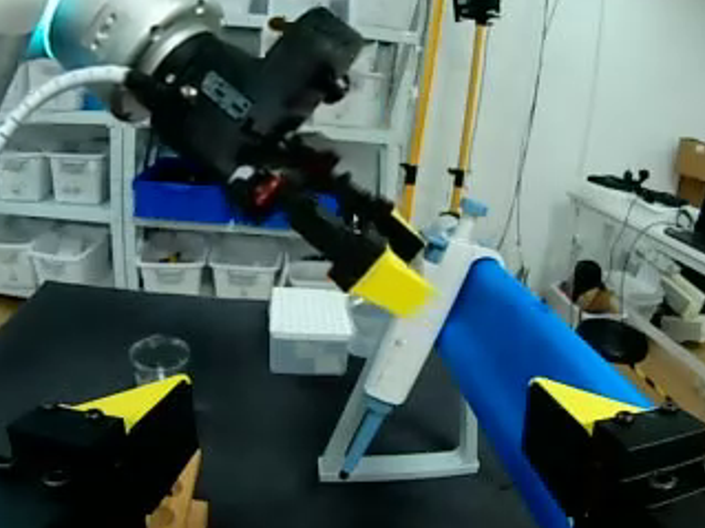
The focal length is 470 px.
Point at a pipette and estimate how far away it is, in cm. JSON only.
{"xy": [398, 345], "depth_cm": 28.9}
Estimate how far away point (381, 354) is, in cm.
29.5
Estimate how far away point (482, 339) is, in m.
0.248
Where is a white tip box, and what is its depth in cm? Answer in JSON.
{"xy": [312, 330], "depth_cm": 57.3}
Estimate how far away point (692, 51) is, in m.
2.551
